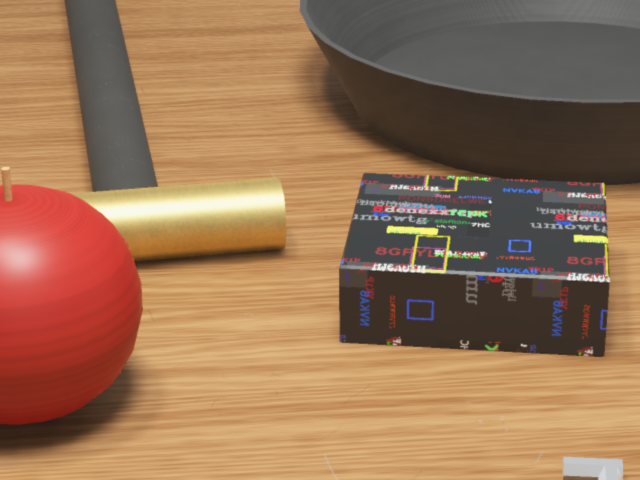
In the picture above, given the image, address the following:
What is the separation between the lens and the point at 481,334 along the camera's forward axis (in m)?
0.589

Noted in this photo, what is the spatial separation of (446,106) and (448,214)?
89mm

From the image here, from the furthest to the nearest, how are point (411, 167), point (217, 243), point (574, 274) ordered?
point (411, 167)
point (217, 243)
point (574, 274)

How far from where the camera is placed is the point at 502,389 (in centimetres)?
57.0

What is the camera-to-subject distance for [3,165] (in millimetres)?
735

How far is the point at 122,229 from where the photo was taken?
638 millimetres

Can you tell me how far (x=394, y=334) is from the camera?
1.947 ft

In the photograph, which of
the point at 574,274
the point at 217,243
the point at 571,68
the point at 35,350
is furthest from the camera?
the point at 571,68

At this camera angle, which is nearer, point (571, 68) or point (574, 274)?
point (574, 274)

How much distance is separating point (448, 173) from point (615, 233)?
0.270 ft

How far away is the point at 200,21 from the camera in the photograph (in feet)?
2.941

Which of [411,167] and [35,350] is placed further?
[411,167]

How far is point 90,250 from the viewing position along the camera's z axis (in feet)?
1.731

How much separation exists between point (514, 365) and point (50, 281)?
0.526 feet

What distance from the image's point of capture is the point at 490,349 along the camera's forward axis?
0.591m

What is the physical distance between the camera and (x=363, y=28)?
0.831m

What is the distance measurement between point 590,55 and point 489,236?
0.257 metres

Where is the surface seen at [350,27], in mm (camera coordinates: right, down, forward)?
(14, -98, 821)

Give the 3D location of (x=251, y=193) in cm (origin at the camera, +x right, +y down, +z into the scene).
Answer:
(-2.5, -1.7, 64.8)

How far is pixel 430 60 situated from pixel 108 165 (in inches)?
8.38

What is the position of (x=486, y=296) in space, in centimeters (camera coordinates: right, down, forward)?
(5.5, 1.9, 58.3)

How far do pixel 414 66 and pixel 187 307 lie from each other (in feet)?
0.804
